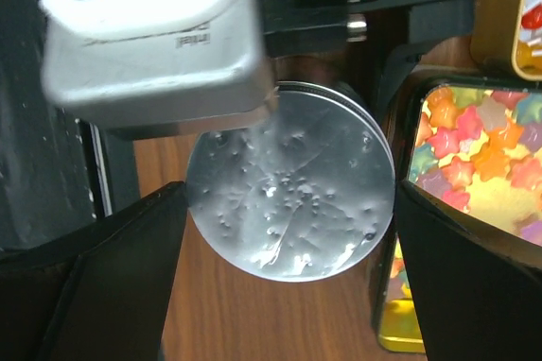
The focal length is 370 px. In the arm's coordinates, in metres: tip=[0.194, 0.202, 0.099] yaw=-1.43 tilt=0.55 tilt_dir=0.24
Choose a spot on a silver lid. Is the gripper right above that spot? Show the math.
Silver lid: pixel (292, 192)
Spot straight below the gripper: (289, 188)
Gap right in the picture ~ 0.002 m
Gap up in the picture ~ 0.000 m
Picture right, in the arm's axes = (cos(yaw), sin(yaw)) = (cos(-1.43), sin(-1.43)) = (0.140, -0.990)
Picture up, in the arm's axes = (-sin(yaw), cos(yaw)) = (0.990, 0.140)
Move = gap right * picture right + gap up * picture up = 0.002 * (0.140, -0.990) + 0.000 * (0.990, 0.140) = (0.000, -0.002) m
Goal = tip + move = (0.194, 0.202) + (0.000, -0.002) = (0.194, 0.200) m
Length of the move = sqrt(0.000**2 + (-0.002)**2) = 0.002 m
Lined up (within 0.02 m)? 0.002 < 0.02, so yes
